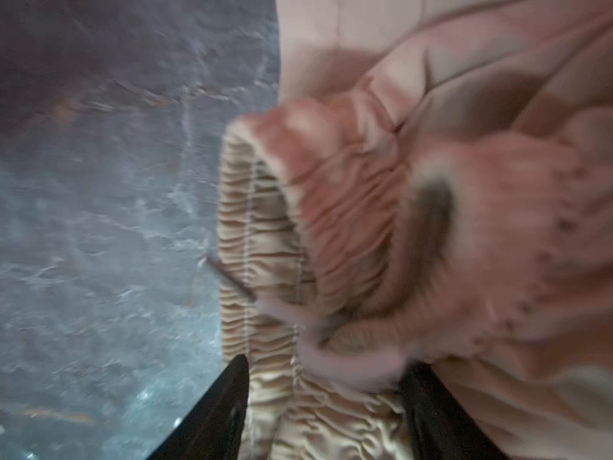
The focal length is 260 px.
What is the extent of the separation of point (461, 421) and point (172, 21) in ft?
0.52

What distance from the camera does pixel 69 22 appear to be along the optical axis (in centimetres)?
11.6

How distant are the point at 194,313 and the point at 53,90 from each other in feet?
0.38

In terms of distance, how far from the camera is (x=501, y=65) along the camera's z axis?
0.222 feet

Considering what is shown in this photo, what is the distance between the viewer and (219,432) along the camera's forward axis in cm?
7.3

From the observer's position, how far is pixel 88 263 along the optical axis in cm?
14.3

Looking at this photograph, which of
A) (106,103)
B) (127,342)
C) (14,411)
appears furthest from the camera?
(14,411)

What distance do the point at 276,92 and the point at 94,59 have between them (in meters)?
0.08

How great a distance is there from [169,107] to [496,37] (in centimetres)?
12.1

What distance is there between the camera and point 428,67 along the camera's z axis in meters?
0.07

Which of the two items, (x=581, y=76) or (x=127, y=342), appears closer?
(x=581, y=76)

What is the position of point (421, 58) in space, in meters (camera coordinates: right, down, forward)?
(0.033, -0.046, 0.072)

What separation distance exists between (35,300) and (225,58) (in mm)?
167

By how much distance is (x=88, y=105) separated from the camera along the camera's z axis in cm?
12.2

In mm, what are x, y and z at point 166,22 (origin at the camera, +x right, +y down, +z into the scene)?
(-56, -78, 106)

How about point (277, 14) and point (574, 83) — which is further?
point (277, 14)

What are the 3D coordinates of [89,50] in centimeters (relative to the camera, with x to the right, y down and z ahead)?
(-9.4, -7.3, 11.7)

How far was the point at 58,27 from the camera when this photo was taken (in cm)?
11.7

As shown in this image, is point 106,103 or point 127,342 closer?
point 106,103

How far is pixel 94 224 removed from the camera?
5.37 inches

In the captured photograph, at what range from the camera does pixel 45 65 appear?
0.12m

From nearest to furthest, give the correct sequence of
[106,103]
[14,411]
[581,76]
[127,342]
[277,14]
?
[581,76]
[277,14]
[106,103]
[127,342]
[14,411]

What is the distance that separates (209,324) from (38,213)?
0.10 meters
